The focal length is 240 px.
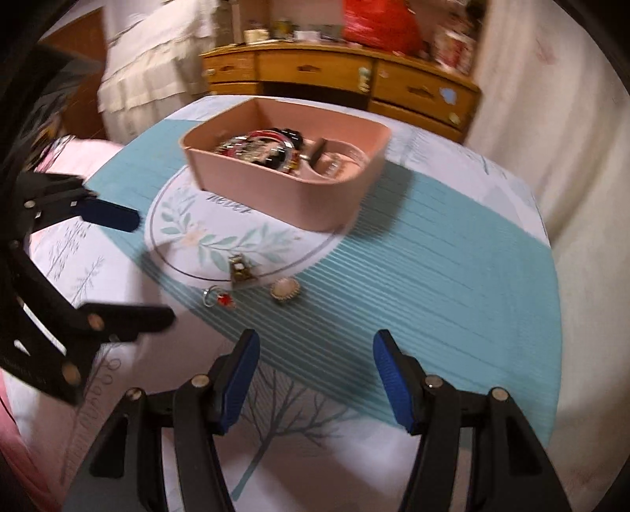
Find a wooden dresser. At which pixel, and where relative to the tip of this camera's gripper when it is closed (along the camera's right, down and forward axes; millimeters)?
[335,75], offset (65, -731, 515)

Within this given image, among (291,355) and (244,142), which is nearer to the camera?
(291,355)

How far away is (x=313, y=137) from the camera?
9.60 inches

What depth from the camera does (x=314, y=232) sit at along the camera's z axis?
17.8 centimetres

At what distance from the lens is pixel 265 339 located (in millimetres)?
136

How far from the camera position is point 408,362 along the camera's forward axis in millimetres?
88

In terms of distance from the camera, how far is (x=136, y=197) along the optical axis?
0.206 metres

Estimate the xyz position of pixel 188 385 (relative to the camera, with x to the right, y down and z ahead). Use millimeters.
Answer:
(-45, 40, 69)

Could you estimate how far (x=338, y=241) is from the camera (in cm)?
17.4

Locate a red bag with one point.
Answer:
[377,23]

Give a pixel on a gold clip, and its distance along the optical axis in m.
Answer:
(241, 269), 0.155 m

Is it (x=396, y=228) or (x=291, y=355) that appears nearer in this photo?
(x=291, y=355)

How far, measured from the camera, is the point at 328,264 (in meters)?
0.164

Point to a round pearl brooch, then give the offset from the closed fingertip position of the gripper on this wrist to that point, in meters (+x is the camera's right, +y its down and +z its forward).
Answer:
[284,289], offset (-0.021, -0.025, 0.018)

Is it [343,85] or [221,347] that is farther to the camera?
[343,85]

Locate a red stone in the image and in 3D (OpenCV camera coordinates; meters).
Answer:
[220, 299], at (-0.062, 0.018, 0.145)

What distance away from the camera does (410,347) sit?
0.439ft

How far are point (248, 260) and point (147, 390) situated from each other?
115mm

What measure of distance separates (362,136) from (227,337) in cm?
21.8

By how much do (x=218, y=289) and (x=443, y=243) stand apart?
6.90 inches

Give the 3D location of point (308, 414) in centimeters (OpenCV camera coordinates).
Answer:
(-0.5, 7.7, 11.3)

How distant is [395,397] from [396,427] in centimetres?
4.8
